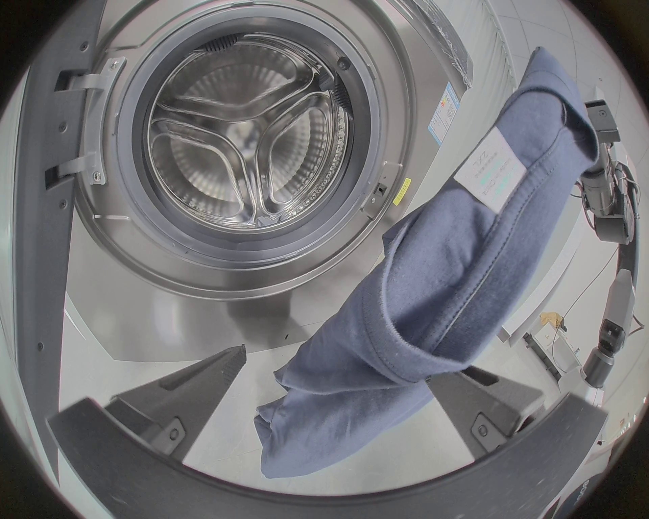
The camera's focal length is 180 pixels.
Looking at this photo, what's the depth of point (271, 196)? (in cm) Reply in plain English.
Seen from the camera, point (271, 196) lies at a depth of 48.6 centimetres.
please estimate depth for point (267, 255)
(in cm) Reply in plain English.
Along the camera's viewing axis, point (267, 255) is 25.3 centimetres out.
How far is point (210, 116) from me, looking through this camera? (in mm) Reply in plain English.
The estimated depth of point (210, 116) from the camera is 279 millimetres.
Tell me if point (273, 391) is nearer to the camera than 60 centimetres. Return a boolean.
True
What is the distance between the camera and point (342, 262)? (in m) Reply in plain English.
The camera is separated from point (342, 262) by 0.340 metres.
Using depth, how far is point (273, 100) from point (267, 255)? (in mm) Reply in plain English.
Point (273, 100) and point (267, 255) are 382 millimetres apart.
